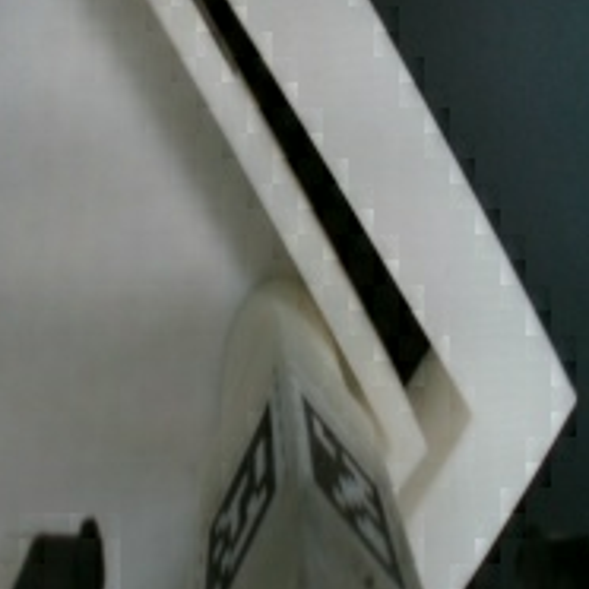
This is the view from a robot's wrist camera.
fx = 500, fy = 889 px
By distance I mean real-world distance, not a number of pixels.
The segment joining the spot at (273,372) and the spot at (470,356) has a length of 2.1 inches.
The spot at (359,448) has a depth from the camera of 4.1 inches.
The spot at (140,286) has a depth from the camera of 5.6 inches.
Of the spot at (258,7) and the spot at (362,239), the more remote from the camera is the spot at (362,239).
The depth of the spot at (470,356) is 5.0 inches.
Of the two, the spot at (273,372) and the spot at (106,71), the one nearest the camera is the spot at (273,372).
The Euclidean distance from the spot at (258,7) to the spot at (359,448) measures 2.2 inches.
